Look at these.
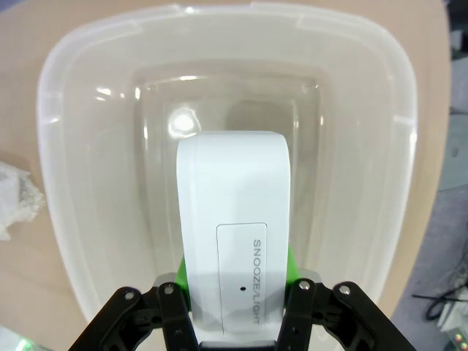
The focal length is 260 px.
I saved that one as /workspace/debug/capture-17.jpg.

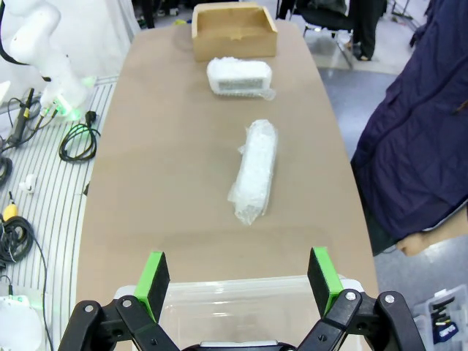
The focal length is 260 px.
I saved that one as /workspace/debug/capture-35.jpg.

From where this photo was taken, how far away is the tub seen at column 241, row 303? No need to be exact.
approximately 45 cm
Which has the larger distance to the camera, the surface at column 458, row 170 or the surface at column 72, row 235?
the surface at column 72, row 235
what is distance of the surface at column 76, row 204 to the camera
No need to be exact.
approximately 68 cm
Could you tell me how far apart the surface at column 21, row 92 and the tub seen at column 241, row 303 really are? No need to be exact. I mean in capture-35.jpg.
approximately 212 cm
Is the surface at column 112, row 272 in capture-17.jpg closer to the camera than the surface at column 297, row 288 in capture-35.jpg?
yes
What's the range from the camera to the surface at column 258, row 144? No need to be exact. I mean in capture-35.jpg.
approximately 50 cm
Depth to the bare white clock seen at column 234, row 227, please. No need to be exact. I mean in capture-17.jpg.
approximately 10 cm
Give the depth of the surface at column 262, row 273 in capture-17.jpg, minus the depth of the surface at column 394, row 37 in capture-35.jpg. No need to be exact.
-235 cm
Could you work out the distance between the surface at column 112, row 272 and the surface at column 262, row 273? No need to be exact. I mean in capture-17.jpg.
approximately 24 cm
